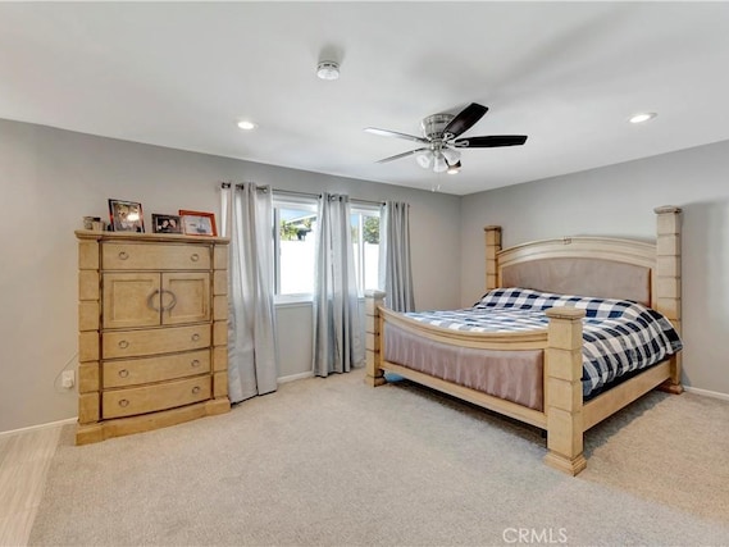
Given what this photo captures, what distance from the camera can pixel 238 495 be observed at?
1966 mm

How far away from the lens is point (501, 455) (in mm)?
2336

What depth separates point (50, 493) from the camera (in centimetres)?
198

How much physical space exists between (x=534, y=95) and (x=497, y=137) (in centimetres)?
37

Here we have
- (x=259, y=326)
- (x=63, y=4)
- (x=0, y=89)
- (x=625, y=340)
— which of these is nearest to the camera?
(x=63, y=4)

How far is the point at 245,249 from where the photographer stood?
3.47 metres

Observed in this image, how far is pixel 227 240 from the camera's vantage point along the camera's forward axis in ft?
9.81

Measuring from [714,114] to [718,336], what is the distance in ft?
6.13

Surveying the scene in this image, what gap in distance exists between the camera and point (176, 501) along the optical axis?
192 cm

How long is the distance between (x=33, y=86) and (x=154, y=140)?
0.90 m

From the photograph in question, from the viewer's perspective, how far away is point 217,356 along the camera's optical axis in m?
3.01

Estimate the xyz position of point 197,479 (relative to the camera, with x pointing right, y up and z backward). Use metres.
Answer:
(-0.96, -1.19, -2.10)

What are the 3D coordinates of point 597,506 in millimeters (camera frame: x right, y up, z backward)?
(1180, -1181, -1862)

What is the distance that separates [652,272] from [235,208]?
399cm

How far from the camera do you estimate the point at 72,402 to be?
2840 millimetres

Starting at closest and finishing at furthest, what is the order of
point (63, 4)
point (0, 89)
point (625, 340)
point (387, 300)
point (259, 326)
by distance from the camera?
point (63, 4)
point (0, 89)
point (625, 340)
point (259, 326)
point (387, 300)

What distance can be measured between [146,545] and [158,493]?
0.37m

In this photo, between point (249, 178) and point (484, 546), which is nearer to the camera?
point (484, 546)

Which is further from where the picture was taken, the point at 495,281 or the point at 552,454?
the point at 495,281

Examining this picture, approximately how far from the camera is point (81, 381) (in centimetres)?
248

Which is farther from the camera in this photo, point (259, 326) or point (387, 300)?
point (387, 300)

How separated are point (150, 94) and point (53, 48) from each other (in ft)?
1.66

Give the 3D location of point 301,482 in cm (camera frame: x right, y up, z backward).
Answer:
(-36, -119, -207)
